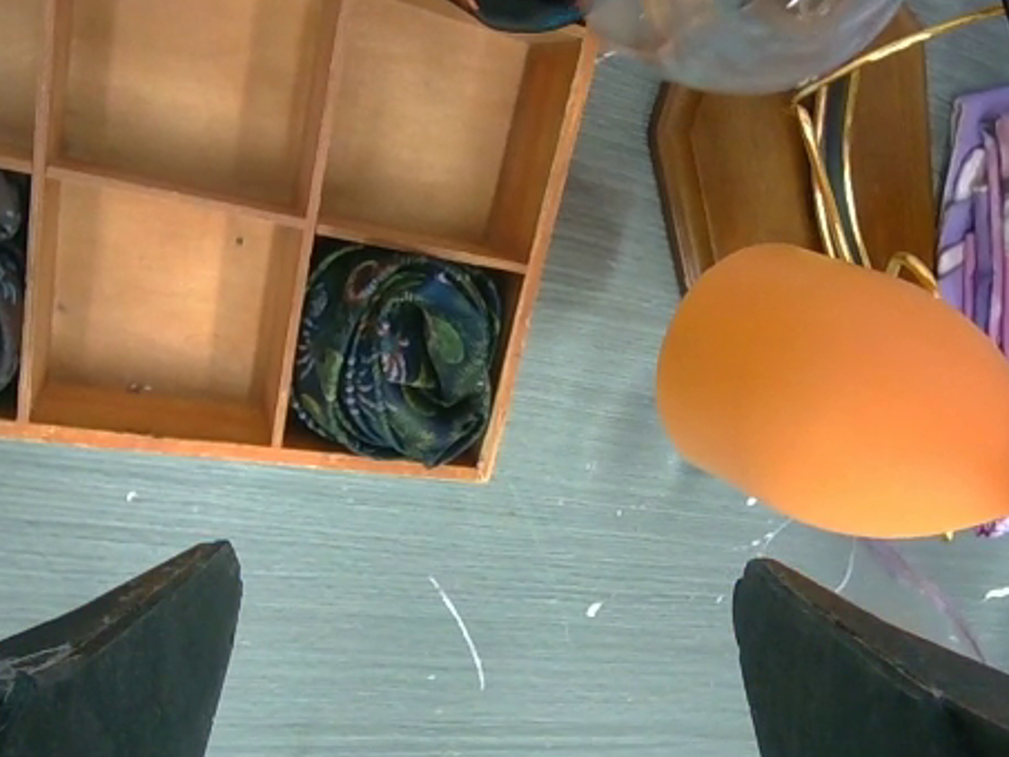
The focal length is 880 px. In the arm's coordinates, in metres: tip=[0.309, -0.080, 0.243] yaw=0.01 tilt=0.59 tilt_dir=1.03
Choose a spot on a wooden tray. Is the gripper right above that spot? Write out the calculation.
Wooden tray: pixel (212, 99)
Where the gripper would land: (319, 329)
Gap right in the image ≈ -0.026 m
Gap up in the image ≈ 0.075 m
Image right, in the arm's axes = (cos(yaw), sin(yaw)) = (cos(0.01), sin(0.01)) = (1.000, 0.010)
Image up, in the arm's axes = (-sin(yaw), cos(yaw)) = (-0.010, 1.000)
Move = gap right × image right + gap up × image up = -0.026 × (1.000, 0.010) + 0.075 × (-0.010, 1.000) = (-0.027, 0.075) m
Target = tip + move = (0.309, -0.080) + (-0.027, 0.075) = (0.282, -0.005) m
Distance to move = √((-0.027)² + 0.075²) = 0.080 m
Lined up (within 0.02 m)? 0.080 ≥ 0.02, so no
